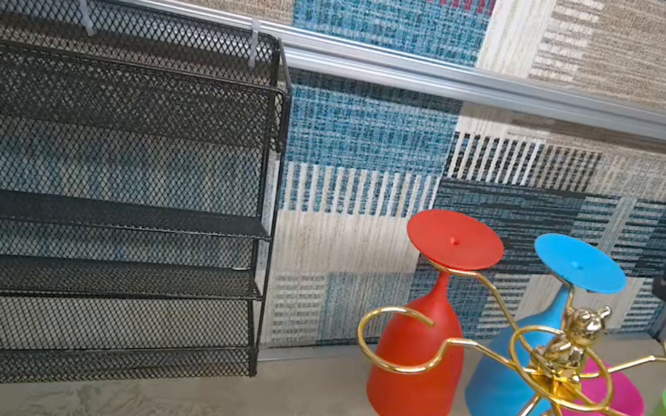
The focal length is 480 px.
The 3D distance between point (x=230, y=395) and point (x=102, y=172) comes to 273 millimeters.
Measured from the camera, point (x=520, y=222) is 685 millimeters away.
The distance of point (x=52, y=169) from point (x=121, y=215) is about 84 millimeters.
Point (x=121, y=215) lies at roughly 521 millimeters from the camera.
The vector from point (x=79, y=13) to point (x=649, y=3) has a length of 603 millimeters.
